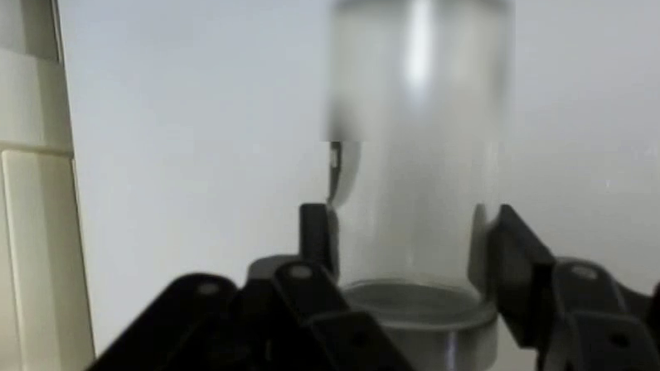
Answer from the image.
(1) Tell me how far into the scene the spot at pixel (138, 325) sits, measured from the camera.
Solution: roughly 10.5 cm
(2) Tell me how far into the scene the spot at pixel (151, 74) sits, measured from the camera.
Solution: roughly 55.5 cm
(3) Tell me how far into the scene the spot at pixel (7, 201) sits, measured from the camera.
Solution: roughly 55.5 cm
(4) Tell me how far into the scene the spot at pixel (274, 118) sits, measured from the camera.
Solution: roughly 48.8 cm
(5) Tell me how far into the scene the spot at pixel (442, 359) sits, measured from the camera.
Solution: roughly 14.3 cm
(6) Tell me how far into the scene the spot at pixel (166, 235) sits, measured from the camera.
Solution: roughly 54.2 cm
